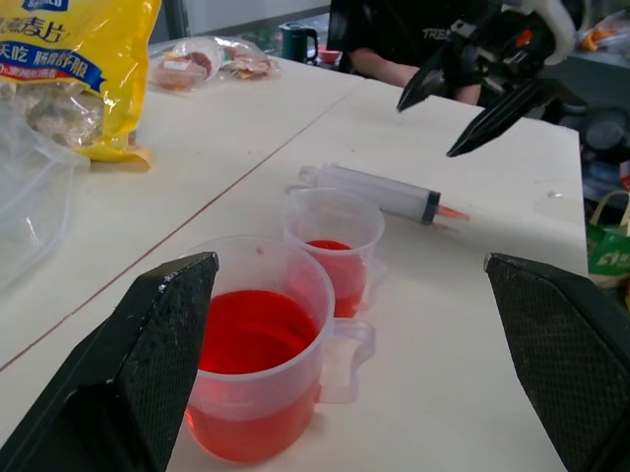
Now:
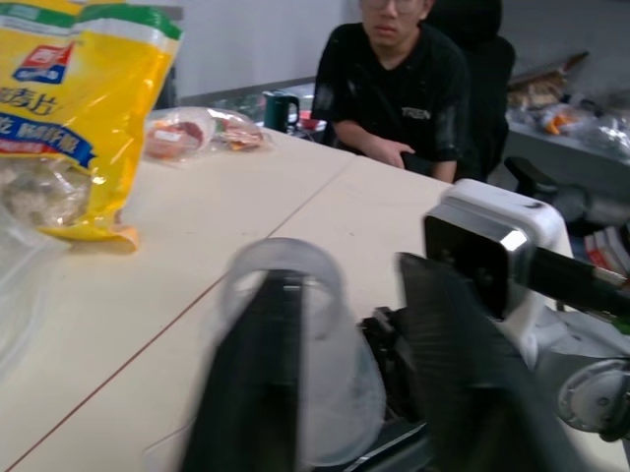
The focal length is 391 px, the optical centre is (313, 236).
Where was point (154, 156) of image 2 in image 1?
[165, 87]
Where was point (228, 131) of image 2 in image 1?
[236, 59]
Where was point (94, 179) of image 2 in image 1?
[106, 102]
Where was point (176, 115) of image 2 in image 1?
[183, 45]
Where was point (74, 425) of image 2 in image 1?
[101, 299]
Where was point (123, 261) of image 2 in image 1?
[139, 177]
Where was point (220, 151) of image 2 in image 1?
[228, 80]
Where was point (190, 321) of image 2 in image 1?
[198, 223]
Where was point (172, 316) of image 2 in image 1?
[182, 220]
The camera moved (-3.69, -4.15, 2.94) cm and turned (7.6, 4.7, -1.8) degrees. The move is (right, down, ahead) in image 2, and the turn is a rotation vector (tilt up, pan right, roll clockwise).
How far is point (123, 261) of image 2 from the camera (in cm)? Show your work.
Match in image 1: (139, 177)
Lens distortion: small
Without the rotation = (139, 177) rotated by (-7.6, -4.7, 1.8) degrees = (103, 222)
Disparity in y = 222 - 261 = -39 px
Pixels from centre = 222 - 236 = -14 px
Depth = (focal length · move down - pixels from centre · move ahead) / disparity = (391 · (-4.15) - (-14) · 2.94) / (-39) = (-1622.65 - (-41.16)) / (-39) = -1581.49 / (-39) = 40.6 cm
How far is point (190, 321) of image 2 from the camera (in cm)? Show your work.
Match in image 1: (198, 223)
Lens distortion: small
Without the rotation = (198, 223) rotated by (-7.6, -4.7, 1.8) degrees = (161, 271)
Disparity in y = 271 - 321 = -50 px
Pixels from centre = 271 - 236 = 35 px
Depth = (focal length · move down - pixels from centre · move ahead) / disparity = (391 · (-4.15) - 35 · 2.94) / (-50) = (-1622.65 - 102.9) / (-50) = -1725.55 / (-50) = 34.5 cm
